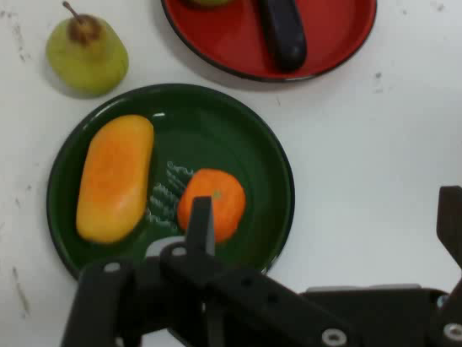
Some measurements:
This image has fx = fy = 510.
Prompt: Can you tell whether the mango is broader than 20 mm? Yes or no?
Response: Yes

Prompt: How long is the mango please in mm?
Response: 117 mm

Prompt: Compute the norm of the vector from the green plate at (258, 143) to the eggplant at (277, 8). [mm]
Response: 152 mm

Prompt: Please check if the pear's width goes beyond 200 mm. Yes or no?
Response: No

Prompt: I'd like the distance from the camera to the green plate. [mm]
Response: 501 mm

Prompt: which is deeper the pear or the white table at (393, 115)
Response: The white table

